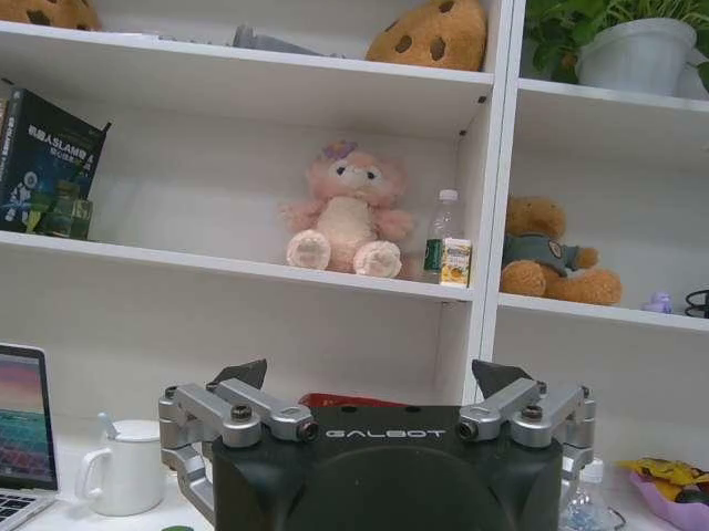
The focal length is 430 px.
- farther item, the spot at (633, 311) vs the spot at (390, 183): spot at (390, 183)
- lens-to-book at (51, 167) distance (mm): 827
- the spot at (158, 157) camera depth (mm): 931
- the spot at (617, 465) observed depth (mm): 849
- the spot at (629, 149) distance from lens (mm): 847
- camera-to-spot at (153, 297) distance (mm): 904
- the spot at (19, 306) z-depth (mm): 907
